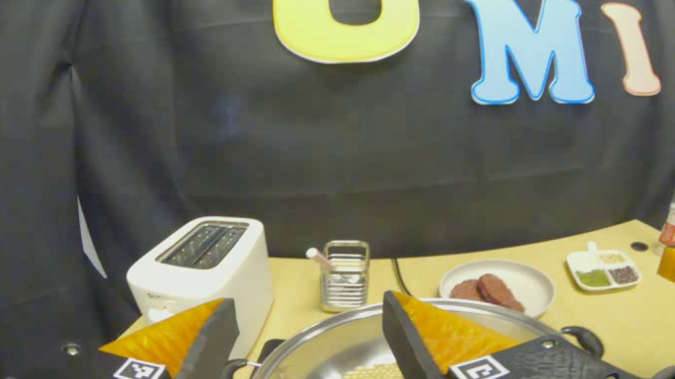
Looking at this photo, what's the depth of the spot at pixel (578,117)?

0.607 m.

Along the viewing direction, how far away is the spot at pixel (454,92)?

0.612 m.

how far away is the spot at pixel (457,237) from the camera in this shot

0.704 m.

